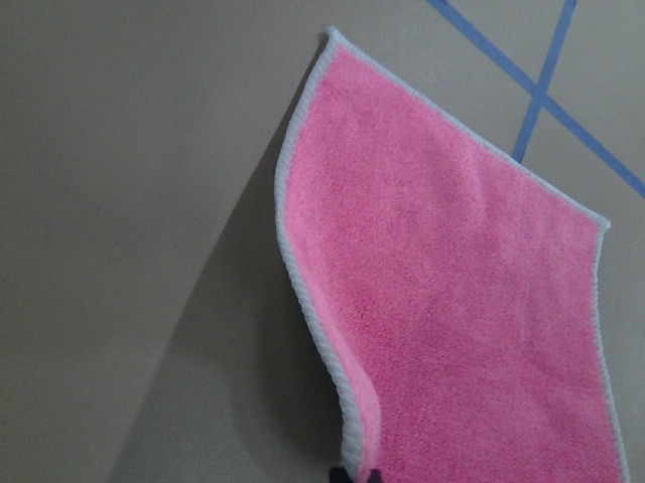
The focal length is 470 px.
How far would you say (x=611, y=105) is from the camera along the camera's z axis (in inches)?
13.89

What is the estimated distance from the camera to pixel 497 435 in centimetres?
28.3

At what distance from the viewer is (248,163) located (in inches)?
9.16

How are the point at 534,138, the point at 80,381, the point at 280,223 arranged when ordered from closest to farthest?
the point at 80,381 → the point at 280,223 → the point at 534,138

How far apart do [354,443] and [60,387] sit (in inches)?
4.90

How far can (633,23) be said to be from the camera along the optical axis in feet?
1.211

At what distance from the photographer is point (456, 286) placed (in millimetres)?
277

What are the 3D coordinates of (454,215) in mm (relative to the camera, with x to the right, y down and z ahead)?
(79, -17, 279)

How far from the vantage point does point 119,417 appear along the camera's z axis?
20.4cm

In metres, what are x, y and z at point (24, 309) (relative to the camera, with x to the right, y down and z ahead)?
(-0.122, 0.027, 0.191)

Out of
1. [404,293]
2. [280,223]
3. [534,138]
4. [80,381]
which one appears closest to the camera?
[80,381]

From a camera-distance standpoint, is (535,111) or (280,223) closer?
(280,223)

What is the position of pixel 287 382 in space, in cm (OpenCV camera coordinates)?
(-1.7, 7.0, 23.4)

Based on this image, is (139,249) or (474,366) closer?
(139,249)

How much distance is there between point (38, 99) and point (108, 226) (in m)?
0.060

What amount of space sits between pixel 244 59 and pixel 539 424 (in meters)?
0.282

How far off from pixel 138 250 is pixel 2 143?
0.068 meters

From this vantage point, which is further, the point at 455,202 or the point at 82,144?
the point at 455,202

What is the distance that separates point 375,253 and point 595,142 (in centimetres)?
20.8

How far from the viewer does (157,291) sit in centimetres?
21.3

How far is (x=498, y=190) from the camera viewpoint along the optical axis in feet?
0.961

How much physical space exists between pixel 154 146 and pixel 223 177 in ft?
0.111

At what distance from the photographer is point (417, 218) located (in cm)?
26.9
